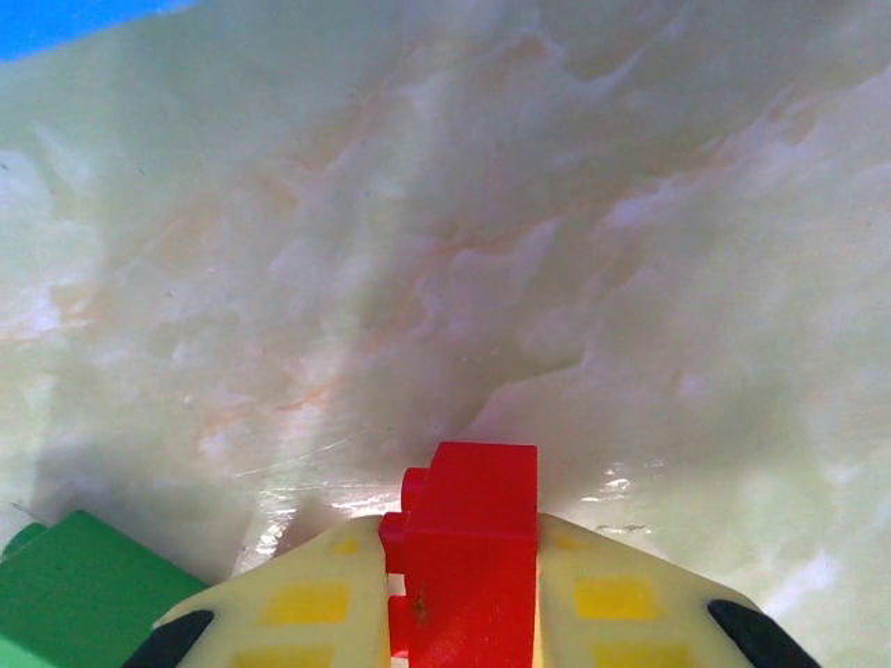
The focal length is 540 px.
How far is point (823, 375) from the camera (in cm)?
10.6
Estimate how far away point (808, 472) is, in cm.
11.0
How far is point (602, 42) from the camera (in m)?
0.097
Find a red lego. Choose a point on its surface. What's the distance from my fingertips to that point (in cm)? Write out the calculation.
Where the fingertips would meet: pixel (459, 547), depth ≈ 9.3 cm
Red lego: pixel (462, 539), depth ≈ 7.9 cm
Ahead = object depth - fingertip depth = 7.9 - 9.3 = -1.4 cm
Right of the fingertips ≈ 0.0 cm
Down from the fingertips ≈ -0.7 cm
Distance = sqrt(ahead^2 + right^2 + down^2) = sqrt((-1.4)^2 + 0.0^2 + (-0.7)^2) = 1.6 cm
